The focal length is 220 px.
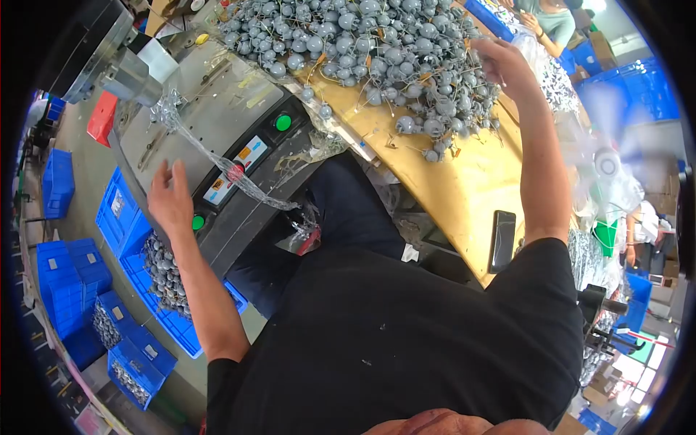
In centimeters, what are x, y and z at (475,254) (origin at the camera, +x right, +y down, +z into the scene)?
(28.5, 6.7, 45.7)

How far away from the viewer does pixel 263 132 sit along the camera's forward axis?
40.0 centimetres

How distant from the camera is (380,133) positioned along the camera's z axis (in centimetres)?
41.4

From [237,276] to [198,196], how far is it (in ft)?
0.75

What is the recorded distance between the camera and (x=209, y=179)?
1.199ft

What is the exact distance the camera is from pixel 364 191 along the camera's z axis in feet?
1.71

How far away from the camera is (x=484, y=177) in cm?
45.0

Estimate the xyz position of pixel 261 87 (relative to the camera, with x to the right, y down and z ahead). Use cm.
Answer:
(-18.1, -27.6, 36.1)

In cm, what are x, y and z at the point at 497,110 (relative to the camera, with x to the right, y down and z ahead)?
(38.9, -30.6, 44.3)

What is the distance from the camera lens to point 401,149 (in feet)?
1.36

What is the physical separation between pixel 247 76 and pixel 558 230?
2.037 feet

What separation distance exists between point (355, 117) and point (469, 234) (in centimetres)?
35.1

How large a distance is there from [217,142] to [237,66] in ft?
0.61

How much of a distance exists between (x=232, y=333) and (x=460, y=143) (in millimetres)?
594

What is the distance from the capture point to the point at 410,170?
42.3 cm

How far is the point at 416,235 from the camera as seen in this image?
4.137ft

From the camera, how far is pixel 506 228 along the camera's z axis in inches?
17.96

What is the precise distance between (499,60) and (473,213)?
33.1 cm
